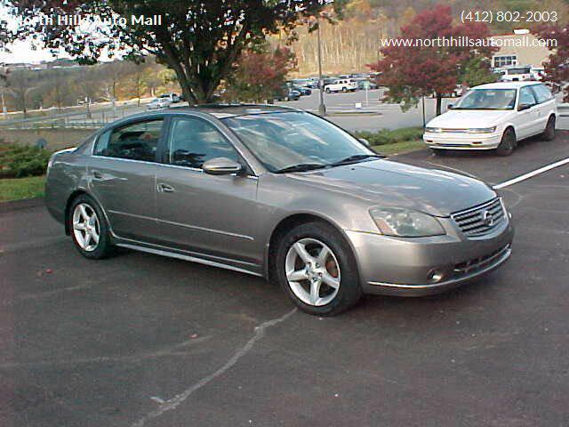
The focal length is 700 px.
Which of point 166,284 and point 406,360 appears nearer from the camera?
point 406,360

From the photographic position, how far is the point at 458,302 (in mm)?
5406

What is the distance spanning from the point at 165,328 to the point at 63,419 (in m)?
1.43

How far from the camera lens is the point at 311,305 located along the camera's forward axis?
523 cm

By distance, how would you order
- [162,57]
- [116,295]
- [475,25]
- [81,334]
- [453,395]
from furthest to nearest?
[475,25] → [162,57] → [116,295] → [81,334] → [453,395]

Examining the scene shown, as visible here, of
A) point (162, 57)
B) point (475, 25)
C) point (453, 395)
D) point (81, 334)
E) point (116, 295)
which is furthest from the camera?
point (475, 25)

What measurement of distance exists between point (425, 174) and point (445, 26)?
1877 centimetres

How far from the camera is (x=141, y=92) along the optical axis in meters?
43.8

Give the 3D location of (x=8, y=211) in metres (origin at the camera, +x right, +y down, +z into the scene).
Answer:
(-4.06, -0.03, 10.26)

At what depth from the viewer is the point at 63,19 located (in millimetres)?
14383

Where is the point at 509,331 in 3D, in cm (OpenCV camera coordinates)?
(155, 81, 479)

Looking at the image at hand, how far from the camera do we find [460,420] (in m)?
3.56

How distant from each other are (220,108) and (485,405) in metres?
3.91

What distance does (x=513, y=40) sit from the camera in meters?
78.4

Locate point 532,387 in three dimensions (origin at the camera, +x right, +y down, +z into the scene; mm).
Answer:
(1392, 973, 3902)

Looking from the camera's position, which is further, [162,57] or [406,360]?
[162,57]

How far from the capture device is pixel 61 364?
449 cm

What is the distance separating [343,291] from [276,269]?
67cm

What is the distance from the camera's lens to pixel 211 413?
12.3 feet

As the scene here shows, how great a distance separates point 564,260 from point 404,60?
1650 cm

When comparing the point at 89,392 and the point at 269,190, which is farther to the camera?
the point at 269,190

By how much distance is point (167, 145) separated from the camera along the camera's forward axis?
6.44 meters

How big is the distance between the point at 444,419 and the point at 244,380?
3.96 ft
